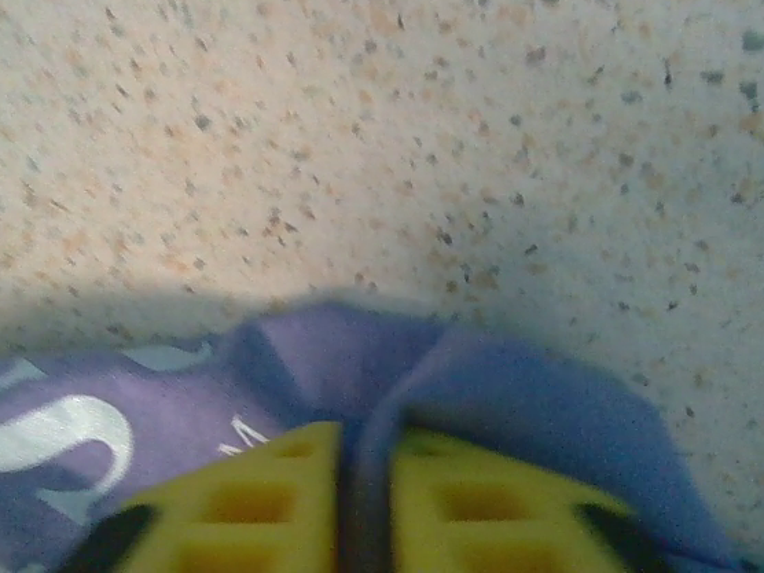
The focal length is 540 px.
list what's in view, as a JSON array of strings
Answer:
["yellow gripper fingers", "purple-blue flexible item with white lettering", "pale speckled surface"]
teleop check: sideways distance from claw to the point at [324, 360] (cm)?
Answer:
Left: 0.7 centimeters.
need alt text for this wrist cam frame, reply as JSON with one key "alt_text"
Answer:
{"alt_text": "Yellow gripper fingers at a folded purple-blue item with white lettering, on a pale speckled surface"}
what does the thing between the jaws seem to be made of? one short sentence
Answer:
It looks like a thin, flexible material, probably fabric or soft plastic.
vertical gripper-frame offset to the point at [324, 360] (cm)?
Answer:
Up: 0.8 centimeters.
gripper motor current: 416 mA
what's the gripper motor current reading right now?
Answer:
416 mA
